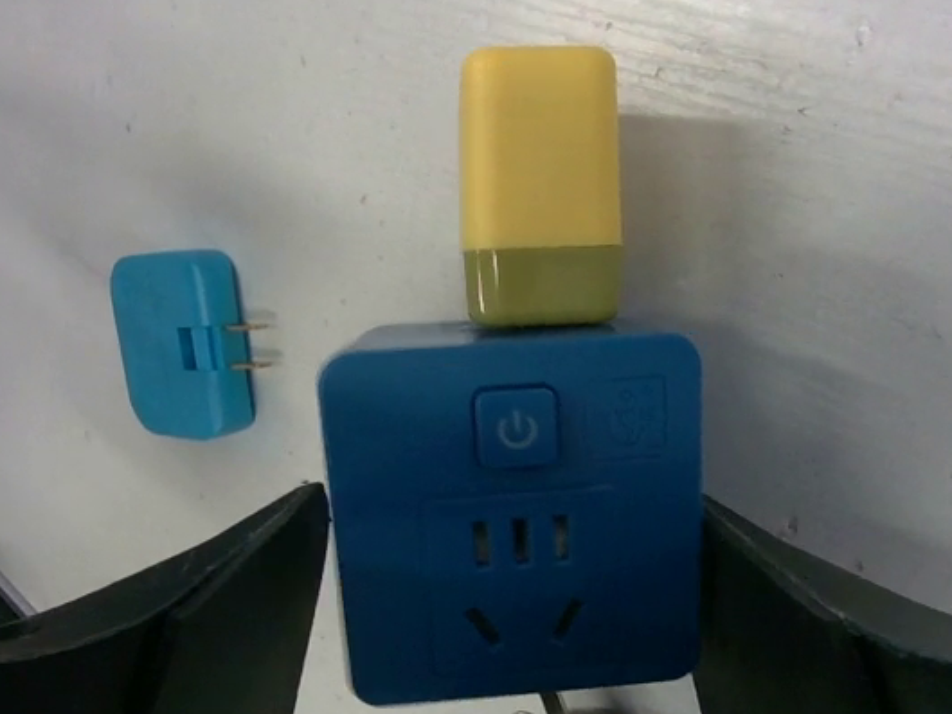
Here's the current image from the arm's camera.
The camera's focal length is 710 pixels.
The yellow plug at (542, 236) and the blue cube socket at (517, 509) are 45 mm apart.
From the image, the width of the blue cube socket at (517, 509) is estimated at 56 mm.
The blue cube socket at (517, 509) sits 107 mm from the camera.
